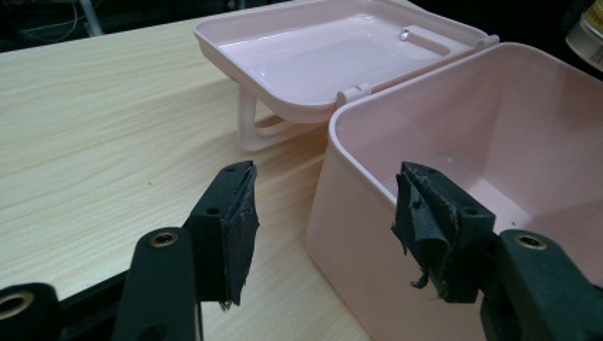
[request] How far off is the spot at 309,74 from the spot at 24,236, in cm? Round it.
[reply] Best guess: 25 cm.
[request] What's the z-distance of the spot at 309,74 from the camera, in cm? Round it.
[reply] Roughly 25 cm from the viewpoint.
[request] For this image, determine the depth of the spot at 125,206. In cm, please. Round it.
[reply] Depth: 25 cm.
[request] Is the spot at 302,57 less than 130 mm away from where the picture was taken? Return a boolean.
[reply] false
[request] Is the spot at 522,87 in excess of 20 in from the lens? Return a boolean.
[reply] false
